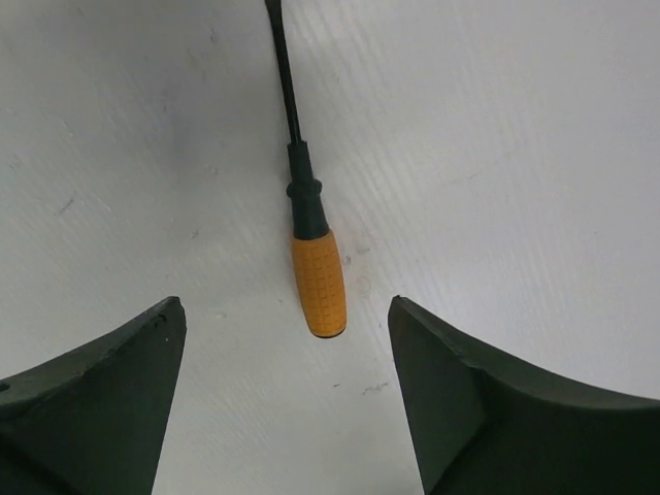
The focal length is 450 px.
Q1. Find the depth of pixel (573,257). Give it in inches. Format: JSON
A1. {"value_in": 10.0}

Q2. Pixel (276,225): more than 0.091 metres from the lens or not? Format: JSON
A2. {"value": true}

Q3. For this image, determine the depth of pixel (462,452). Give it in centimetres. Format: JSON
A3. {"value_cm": 8.9}

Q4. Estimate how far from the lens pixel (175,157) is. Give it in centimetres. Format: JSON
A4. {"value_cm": 19.2}

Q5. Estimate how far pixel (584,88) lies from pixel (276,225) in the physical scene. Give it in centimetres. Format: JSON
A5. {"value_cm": 15.4}

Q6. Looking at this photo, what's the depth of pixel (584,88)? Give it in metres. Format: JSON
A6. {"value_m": 0.212}

